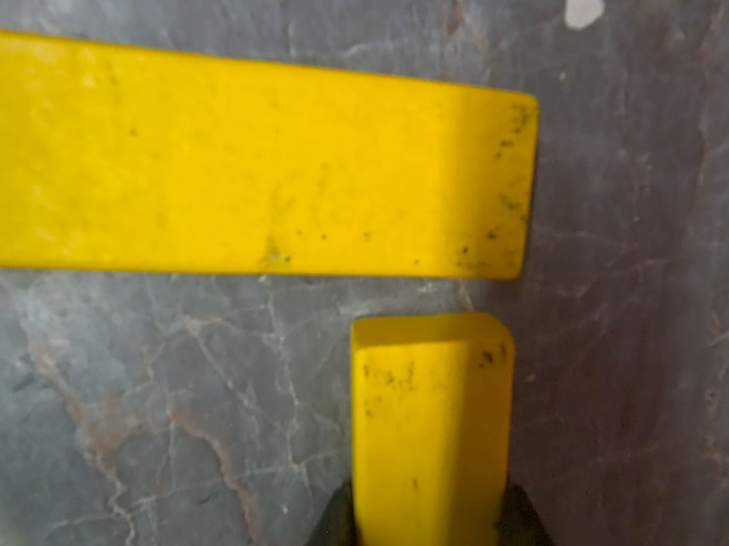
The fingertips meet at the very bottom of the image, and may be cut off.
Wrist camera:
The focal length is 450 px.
<question>Tell me the up/down offset of the held yellow plank at (432, 398) relative to the end effector's line of sight in the wrist image. (in millimetres)</question>
<answer>Jog 30 millimeters up.</answer>
<question>what depth is the held yellow plank at (432, 398) at
(in millimetres)</question>
<answer>Around 83 millimeters.</answer>
